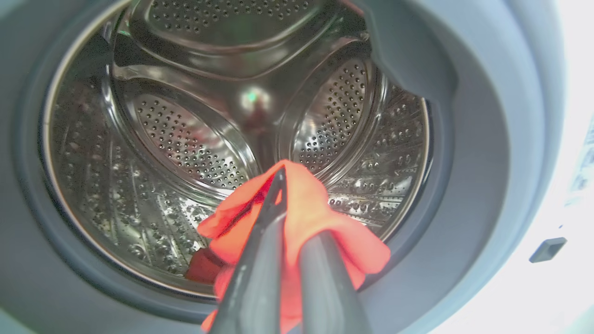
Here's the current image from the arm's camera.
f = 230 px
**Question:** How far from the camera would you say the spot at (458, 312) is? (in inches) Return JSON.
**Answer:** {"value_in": 7.6}

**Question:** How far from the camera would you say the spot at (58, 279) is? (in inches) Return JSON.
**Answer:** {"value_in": 6.0}

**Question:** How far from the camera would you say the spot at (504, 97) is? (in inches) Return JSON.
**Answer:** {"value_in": 3.7}

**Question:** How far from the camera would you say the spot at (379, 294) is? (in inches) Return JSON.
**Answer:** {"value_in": 9.0}

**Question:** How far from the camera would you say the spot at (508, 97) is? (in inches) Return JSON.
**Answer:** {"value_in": 3.7}

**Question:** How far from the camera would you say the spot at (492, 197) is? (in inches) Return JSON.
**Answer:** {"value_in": 5.5}

